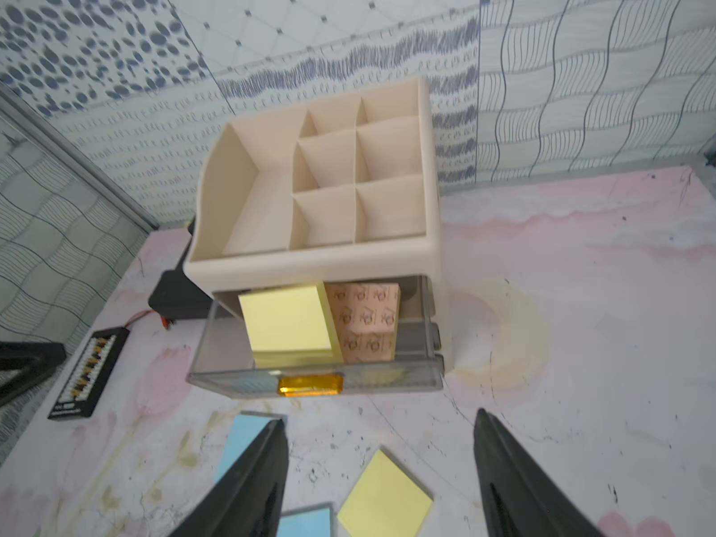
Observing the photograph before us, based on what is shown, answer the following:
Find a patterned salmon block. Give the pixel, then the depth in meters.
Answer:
(368,320), 0.269 meters

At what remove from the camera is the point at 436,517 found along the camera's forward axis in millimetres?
318

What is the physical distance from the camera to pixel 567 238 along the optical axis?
44.7cm

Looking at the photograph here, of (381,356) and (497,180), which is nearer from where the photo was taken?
(381,356)

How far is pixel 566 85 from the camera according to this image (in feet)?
1.402

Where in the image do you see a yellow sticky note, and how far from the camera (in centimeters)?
[285,320], 24.5 centimeters

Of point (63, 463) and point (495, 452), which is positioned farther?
point (63, 463)

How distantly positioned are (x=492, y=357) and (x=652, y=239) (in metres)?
0.290

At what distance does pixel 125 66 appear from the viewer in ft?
1.652

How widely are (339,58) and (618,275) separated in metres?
0.493

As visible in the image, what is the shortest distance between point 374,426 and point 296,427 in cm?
10.7

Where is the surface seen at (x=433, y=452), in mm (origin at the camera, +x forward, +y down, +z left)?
(350, 200, -90)

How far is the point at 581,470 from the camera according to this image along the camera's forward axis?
301 mm

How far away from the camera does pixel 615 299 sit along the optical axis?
1.243 ft

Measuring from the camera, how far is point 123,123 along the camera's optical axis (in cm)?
59.1

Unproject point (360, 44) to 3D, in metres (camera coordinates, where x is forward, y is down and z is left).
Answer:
(0.428, -0.300, -0.005)

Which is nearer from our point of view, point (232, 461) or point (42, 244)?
point (232, 461)

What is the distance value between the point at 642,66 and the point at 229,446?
75.4 centimetres

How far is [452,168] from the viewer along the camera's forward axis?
566mm
